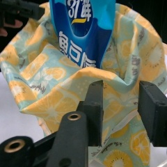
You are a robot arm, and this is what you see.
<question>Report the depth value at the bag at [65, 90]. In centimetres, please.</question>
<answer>14.0 centimetres.</answer>
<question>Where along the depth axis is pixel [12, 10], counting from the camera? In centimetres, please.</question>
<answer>Roughly 27.3 centimetres.</answer>
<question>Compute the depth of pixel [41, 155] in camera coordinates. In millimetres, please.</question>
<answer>The camera is 66 millimetres from pixel [41, 155].</answer>
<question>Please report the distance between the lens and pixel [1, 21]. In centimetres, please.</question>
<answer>It's roughly 30.9 centimetres from the lens.</answer>
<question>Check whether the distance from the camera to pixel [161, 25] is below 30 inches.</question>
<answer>No.</answer>
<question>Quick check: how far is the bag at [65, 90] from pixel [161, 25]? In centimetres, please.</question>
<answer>~162.4 centimetres</answer>
